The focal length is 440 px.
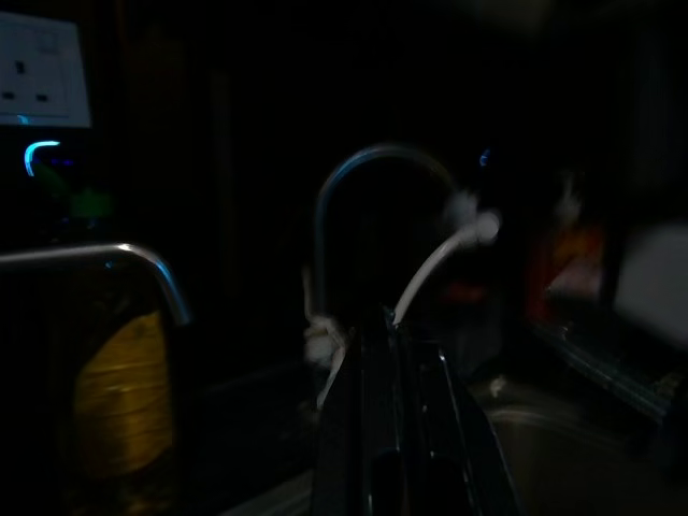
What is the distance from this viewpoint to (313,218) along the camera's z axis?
451mm

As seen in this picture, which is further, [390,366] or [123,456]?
[123,456]

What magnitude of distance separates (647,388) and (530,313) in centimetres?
16.7

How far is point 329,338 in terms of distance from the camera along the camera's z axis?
45.8cm

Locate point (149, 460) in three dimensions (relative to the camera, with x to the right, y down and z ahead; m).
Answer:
(-0.166, 0.169, 0.364)

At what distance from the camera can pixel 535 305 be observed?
62.9 centimetres

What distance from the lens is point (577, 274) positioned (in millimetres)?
622

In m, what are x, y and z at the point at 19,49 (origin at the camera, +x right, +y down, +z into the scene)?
(-0.247, -0.154, 0.331)

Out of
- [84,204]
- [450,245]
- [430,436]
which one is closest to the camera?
[430,436]

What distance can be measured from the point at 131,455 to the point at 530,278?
524 mm

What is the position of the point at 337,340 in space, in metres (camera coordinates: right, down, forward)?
(-0.014, 0.087, 0.458)

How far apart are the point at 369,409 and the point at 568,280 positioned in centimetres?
62.7

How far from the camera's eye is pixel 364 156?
0.451m

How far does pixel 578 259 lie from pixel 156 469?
1.872 ft

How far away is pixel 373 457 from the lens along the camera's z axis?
0.211 ft

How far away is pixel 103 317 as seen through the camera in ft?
1.113

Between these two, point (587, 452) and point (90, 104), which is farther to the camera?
point (587, 452)

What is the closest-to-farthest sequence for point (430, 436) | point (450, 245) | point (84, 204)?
point (430, 436) < point (84, 204) < point (450, 245)

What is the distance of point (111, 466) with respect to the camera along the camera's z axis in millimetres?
346

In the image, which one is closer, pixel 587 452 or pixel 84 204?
pixel 84 204

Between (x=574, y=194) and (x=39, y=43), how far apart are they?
627mm

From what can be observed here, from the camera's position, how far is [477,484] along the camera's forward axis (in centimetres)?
6.3
